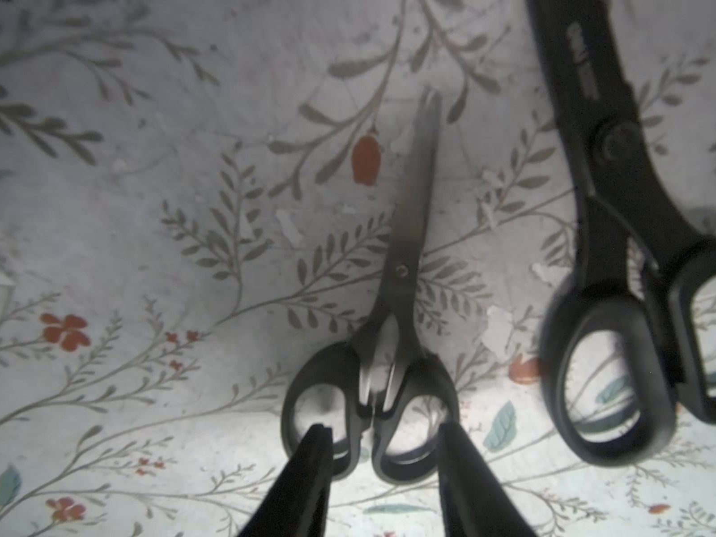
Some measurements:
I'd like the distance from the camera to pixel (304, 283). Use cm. 8.6cm
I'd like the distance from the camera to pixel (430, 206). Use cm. 7.6cm
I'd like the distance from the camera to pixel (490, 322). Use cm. 8.8cm
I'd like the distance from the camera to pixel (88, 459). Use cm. 11.9cm
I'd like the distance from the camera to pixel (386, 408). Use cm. 9.8cm
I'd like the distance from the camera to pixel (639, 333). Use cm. 7.6cm
